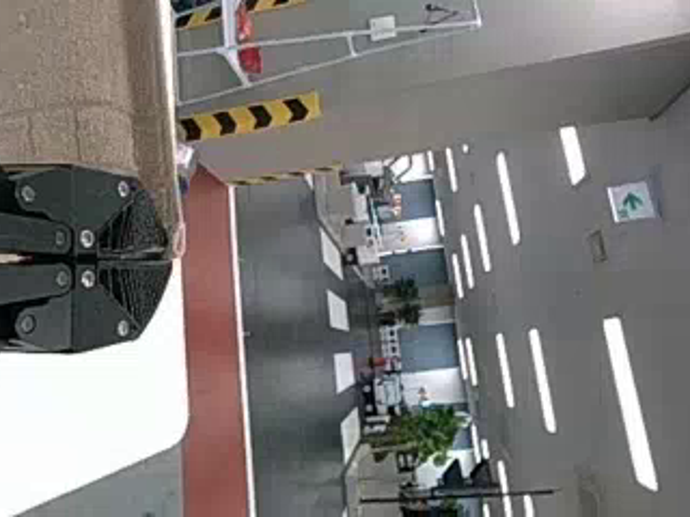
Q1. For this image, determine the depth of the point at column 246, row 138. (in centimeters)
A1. About 253.3 centimeters.

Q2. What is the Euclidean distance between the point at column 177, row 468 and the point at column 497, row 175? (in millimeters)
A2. Somewhere around 6397 millimeters.

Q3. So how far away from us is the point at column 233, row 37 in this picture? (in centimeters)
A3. I'd estimate 211.6 centimeters.

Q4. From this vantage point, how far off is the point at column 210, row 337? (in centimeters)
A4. Roughly 263.6 centimeters from the viewpoint.

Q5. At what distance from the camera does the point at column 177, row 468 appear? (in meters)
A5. 2.070 meters, roughly.

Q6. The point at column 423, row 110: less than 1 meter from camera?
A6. no

